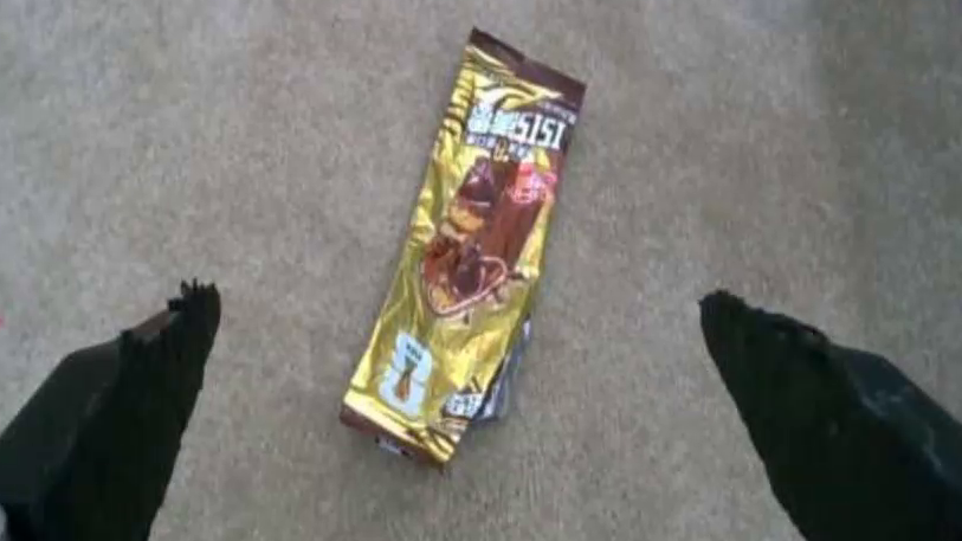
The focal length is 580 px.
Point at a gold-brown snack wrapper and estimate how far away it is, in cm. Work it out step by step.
Position in the image: (460, 300)
Edge pixels: (404, 448), (538, 63)
Size in the image = sqrt((538 - 404)**2 + (448 - 63)**2) = 408 px
Actual size ~ 20.3 cm
Distance = focal length * actual size / size in the image = 580 * 20.3 / 408 = 28.9 cm
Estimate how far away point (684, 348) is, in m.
0.306
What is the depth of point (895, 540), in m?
0.076
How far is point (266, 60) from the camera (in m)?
0.362
